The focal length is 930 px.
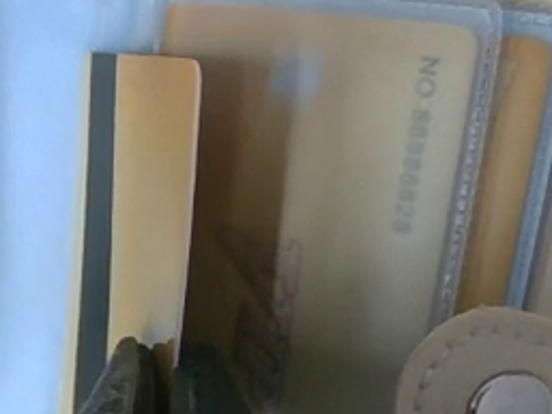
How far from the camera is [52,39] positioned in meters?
0.174

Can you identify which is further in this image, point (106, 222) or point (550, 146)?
point (106, 222)

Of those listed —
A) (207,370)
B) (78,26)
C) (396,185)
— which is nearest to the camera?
(207,370)

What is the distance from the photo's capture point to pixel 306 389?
0.154m

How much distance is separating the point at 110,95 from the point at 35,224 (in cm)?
3.3

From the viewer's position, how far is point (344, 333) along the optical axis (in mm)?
150

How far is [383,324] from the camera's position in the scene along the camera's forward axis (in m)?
0.148

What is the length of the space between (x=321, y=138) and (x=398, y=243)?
0.021m

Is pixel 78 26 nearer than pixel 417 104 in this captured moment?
No

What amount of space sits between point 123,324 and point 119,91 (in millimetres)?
39

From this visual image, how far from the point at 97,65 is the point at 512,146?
75 mm

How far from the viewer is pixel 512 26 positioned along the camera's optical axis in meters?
0.137

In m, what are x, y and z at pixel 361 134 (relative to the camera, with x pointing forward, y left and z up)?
(0.148, -0.013, 0.011)

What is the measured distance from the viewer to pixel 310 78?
0.151 metres

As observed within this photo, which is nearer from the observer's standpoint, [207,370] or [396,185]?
[207,370]

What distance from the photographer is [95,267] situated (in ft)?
0.550

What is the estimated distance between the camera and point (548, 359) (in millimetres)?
129

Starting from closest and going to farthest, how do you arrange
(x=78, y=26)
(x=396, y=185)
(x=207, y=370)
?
1. (x=207, y=370)
2. (x=396, y=185)
3. (x=78, y=26)

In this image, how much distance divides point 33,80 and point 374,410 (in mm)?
89

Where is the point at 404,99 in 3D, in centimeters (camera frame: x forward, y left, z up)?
(14.5, -1.9, 1.6)

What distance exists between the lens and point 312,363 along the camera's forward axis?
15.3 centimetres

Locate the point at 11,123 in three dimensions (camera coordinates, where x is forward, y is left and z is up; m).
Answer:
(0.180, 0.052, 0.016)
